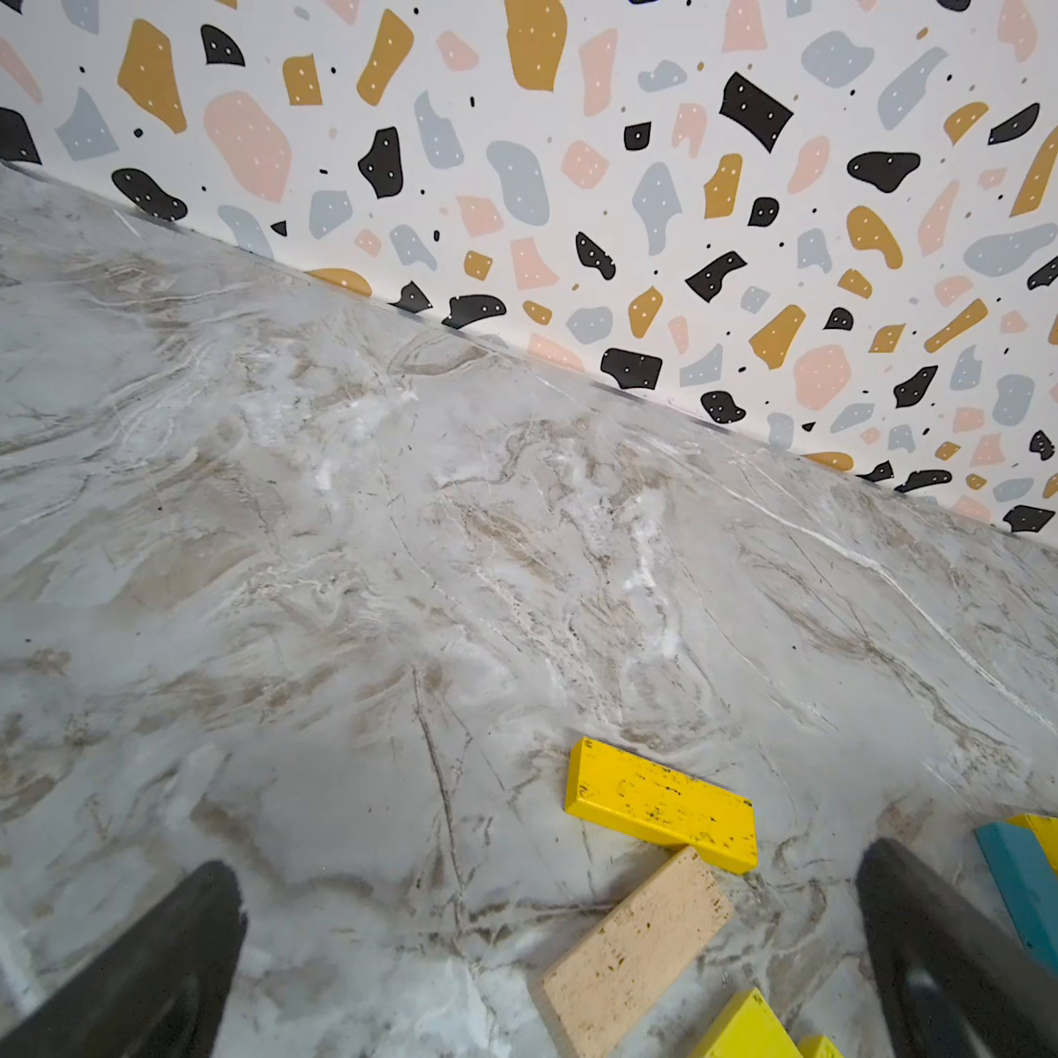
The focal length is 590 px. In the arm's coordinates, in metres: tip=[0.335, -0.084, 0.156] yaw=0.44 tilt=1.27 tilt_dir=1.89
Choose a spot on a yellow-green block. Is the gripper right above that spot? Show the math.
Yellow-green block: at (629, 795)
Spot straight below the gripper: (366, 1031)
Error right in the image: about 0.097 m
Error up in the image: about 0.081 m
Image right, in the arm's axes = (cos(yaw), sin(yaw)) = (cos(0.44), sin(0.44)) = (0.905, 0.426)
Image up, in the arm's axes = (-sin(yaw), cos(yaw)) = (-0.426, 0.905)
Move = error right * image right + error up * image up = 0.097 * (0.905, 0.426) + 0.081 * (-0.426, 0.905) = (0.053, 0.115) m
Target = tip + move = (0.335, -0.084) + (0.053, 0.115) = (0.388, 0.031) m
Length of the move = sqrt(0.053^2 + 0.115^2) = 0.127 m
Lined up (within 0.02 m)? 0.127 >= 0.02, so no
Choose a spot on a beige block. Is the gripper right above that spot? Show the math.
Beige block: at (617, 972)
Spot straight below the gripper: (366, 1031)
Error right in the image: about 0.085 m
Error up in the image: about 0.019 m
Image right, in the arm's axes = (cos(yaw), sin(yaw)) = (cos(0.44), sin(0.44)) = (0.905, 0.426)
Image up, in the arm's axes = (-sin(yaw), cos(yaw)) = (-0.426, 0.905)
Move = error right * image right + error up * image up = 0.085 * (0.905, 0.426) + 0.019 * (-0.426, 0.905) = (0.069, 0.053) m
Target = tip + move = (0.335, -0.084) + (0.069, 0.053) = (0.404, -0.031) m
Length of the move = sqrt(0.069^2 + 0.053^2) = 0.087 m
Lined up (within 0.02 m)? 0.087 >= 0.02, so no
